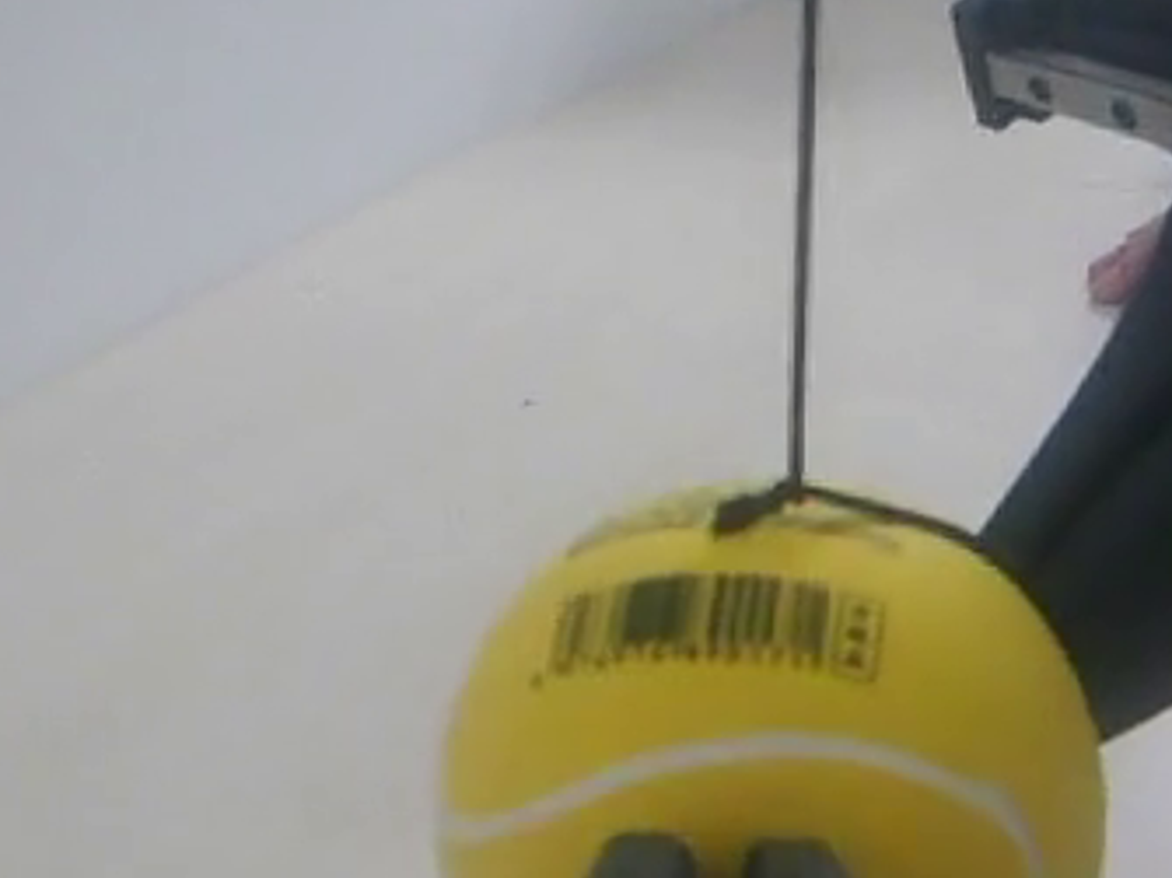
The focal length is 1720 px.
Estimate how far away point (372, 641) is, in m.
0.450
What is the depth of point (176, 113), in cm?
63.2
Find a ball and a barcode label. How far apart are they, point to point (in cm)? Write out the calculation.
Ball: pixel (823, 673), depth: about 12.6 cm
Barcode label: pixel (659, 620), depth: about 12.9 cm
Gap across the image: about 1.3 cm
Depth gap = 12.9 - 12.6 = 0.3 cm
Total distance = sqrt(gap across the image^2 + depth gap^2) = sqrt(1.3^2 + 0.3^2) = 1.3 cm
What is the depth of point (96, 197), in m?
0.603
